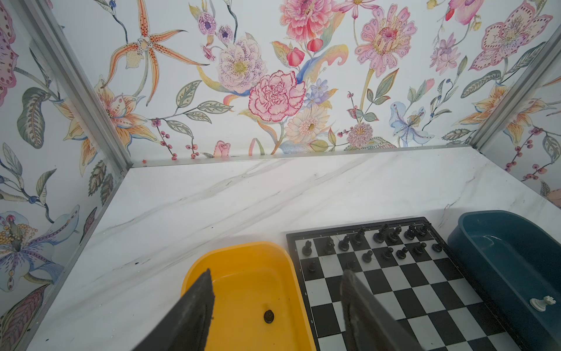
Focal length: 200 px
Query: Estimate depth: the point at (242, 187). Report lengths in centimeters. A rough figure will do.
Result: 51 cm.
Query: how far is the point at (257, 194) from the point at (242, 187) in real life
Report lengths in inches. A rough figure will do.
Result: I get 2 in.
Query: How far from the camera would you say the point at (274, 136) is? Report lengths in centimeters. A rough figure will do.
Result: 61 cm.
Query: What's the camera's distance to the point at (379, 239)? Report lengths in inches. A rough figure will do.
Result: Close to 15 in.
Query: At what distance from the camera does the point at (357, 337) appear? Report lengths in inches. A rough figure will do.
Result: It's roughly 3 in from the lens.
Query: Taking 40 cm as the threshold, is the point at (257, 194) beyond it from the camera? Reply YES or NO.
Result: YES
